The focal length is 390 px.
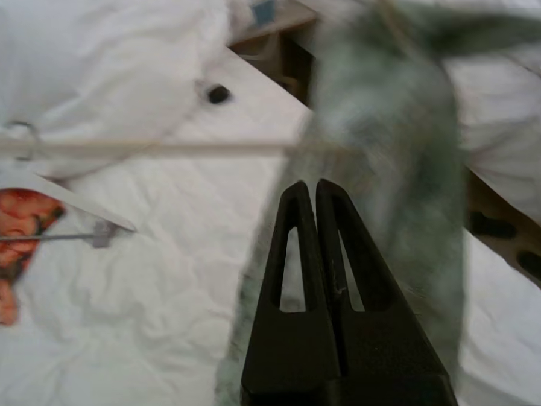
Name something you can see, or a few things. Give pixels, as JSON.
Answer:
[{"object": "hanging shirt", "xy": [392, 171]}]

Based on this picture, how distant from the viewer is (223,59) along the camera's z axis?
116.9cm

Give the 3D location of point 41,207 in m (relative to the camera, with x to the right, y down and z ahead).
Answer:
(-0.440, 0.009, 0.756)

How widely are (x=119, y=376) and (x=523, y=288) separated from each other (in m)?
0.629

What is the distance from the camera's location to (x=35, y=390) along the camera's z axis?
1.761 ft

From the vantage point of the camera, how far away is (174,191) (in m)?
0.797

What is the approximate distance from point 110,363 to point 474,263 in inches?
23.52

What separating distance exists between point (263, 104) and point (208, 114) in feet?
0.466

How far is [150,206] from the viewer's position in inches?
30.35

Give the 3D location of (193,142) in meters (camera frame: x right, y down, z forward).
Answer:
(-0.177, -0.139, 0.905)

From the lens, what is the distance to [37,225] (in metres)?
0.741

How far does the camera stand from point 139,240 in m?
0.713

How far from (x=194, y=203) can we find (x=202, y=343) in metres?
0.289

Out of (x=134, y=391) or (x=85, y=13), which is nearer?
(x=134, y=391)

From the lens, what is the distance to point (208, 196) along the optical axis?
77.9cm

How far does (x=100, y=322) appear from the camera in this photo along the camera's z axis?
60.5 centimetres

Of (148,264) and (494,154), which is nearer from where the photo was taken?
(148,264)

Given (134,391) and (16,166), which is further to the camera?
(16,166)
